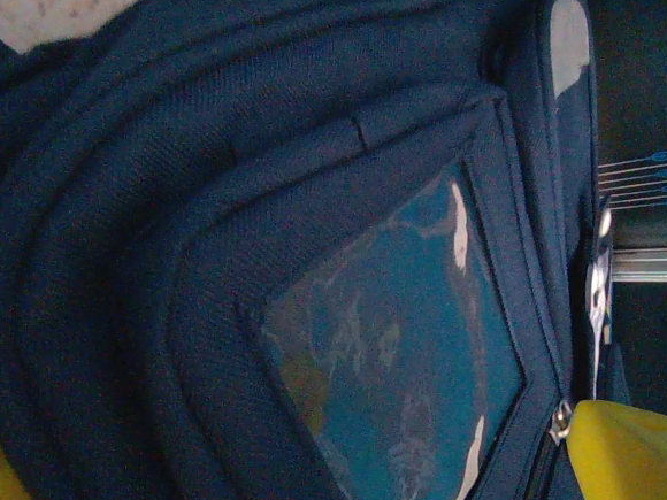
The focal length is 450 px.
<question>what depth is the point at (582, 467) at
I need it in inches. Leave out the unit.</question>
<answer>3.5</answer>
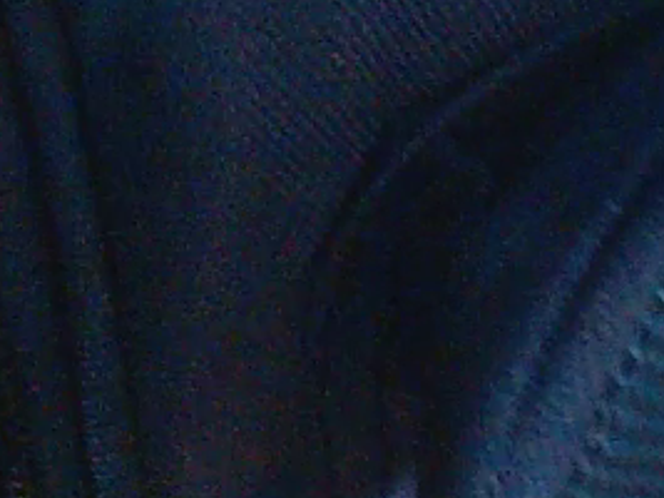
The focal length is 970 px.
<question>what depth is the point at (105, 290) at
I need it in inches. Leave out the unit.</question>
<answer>3.5</answer>
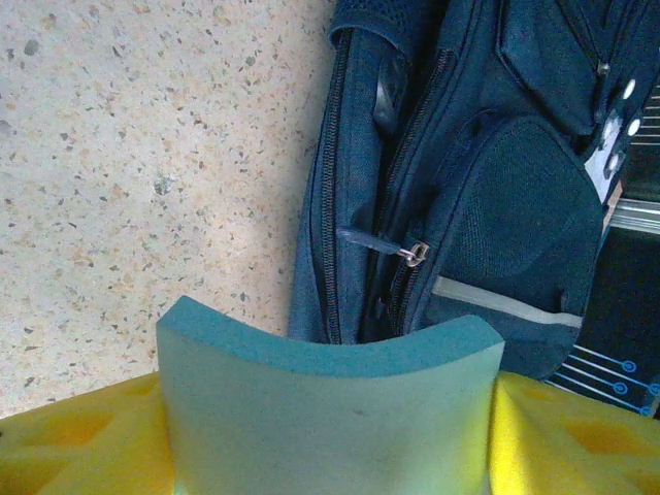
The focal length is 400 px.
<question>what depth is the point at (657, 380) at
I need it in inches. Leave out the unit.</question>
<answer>23.2</answer>
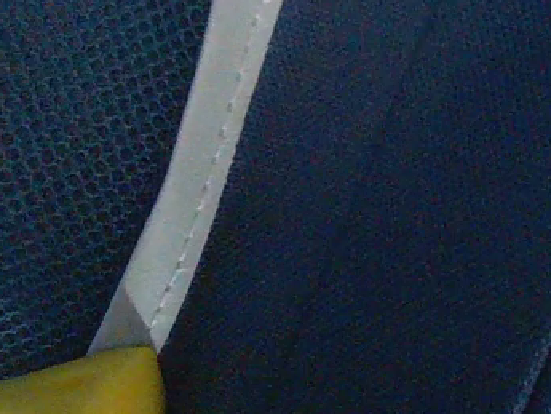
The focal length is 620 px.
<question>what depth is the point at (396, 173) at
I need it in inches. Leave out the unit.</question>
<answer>3.5</answer>
